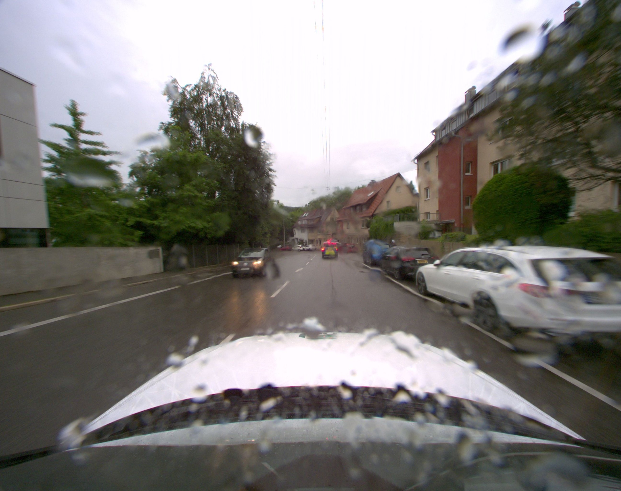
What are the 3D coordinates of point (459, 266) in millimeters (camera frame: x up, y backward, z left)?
(-484, -5182, -3228)

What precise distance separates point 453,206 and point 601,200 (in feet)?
28.6

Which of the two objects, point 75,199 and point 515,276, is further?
point 75,199

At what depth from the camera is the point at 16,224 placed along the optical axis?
27.7 feet

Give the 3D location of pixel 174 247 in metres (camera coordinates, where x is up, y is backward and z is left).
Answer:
(-0.18, -14.58, 8.80)

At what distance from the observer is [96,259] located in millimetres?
9658

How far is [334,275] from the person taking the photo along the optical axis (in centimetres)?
1165

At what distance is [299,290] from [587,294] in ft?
21.0

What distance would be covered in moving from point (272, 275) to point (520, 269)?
10054 millimetres

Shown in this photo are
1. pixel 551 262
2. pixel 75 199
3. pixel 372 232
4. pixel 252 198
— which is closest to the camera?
pixel 551 262

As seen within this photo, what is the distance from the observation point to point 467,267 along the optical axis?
197 inches

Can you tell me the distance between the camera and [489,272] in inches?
163

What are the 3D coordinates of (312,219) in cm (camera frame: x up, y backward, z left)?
(642, -6269, 58)

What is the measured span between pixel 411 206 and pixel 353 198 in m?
19.1

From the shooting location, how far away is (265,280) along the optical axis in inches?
410

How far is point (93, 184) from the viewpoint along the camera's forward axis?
39.7ft

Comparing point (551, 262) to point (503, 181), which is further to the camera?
point (503, 181)

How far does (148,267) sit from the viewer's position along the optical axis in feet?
40.7

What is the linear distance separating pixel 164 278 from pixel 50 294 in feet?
13.8

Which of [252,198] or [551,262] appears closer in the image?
[551,262]

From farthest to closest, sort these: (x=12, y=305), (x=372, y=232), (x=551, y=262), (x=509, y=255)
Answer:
(x=372, y=232) → (x=12, y=305) → (x=509, y=255) → (x=551, y=262)

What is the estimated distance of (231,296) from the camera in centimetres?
710

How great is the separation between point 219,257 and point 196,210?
5344 millimetres
